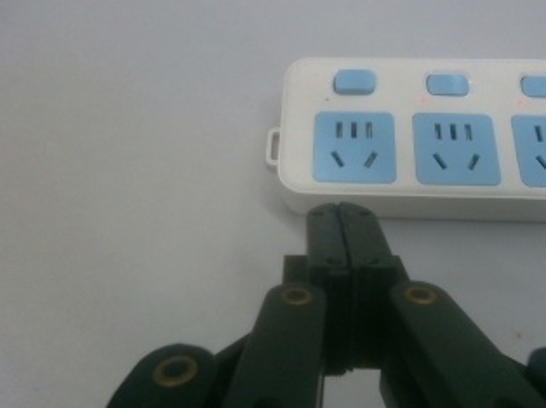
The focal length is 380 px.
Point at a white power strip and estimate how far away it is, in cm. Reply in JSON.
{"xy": [522, 141], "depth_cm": 15.7}
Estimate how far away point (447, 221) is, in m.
0.177
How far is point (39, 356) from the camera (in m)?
0.163
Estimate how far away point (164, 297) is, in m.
0.170
